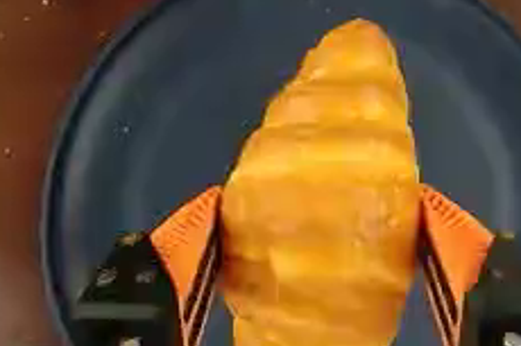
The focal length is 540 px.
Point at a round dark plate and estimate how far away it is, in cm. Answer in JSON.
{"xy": [173, 96], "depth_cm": 26.5}
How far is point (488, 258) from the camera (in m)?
0.146
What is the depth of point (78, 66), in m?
0.278
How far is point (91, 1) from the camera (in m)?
0.282
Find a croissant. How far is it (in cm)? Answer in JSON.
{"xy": [320, 197], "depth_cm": 16.3}
